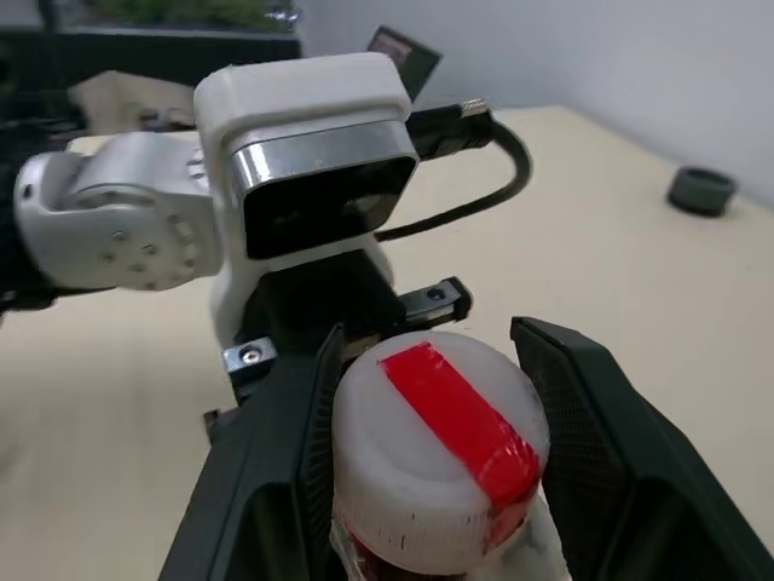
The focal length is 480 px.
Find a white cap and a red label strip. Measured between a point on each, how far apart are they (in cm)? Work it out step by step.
White cap: at (409, 499), depth ≈ 7.1 cm
Red label strip: at (472, 429), depth ≈ 7.5 cm
Gap across the image ≈ 1.4 cm
Depth gap = 7.5 − 7.1 = 0.4 cm
Total distance = √(gap across the image² + depth gap²) = √(1.4² + 0.4²) = 1.5 cm
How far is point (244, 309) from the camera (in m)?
0.163
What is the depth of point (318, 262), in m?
0.159
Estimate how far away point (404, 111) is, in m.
0.116
